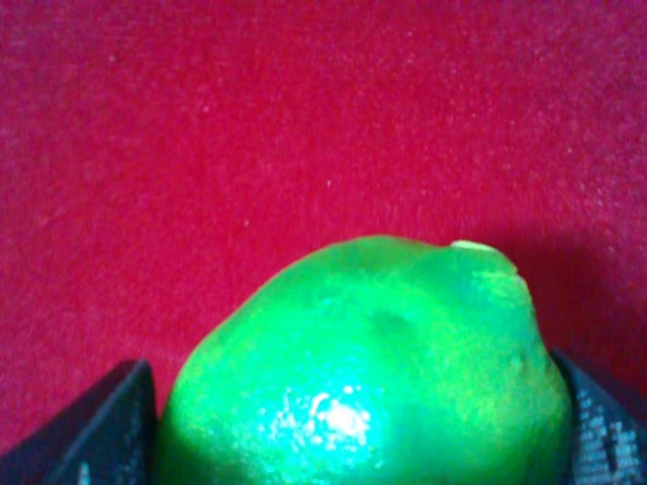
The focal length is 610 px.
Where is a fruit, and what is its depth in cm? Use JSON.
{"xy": [363, 374], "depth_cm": 8.2}
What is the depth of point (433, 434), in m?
0.08
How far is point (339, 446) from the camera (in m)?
0.08
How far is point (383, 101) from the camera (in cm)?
18.3
